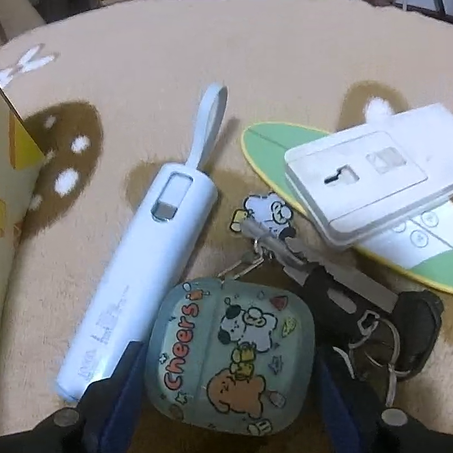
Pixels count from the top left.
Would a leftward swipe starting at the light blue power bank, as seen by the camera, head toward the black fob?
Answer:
no
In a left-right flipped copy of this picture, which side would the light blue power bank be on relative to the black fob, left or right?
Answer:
right
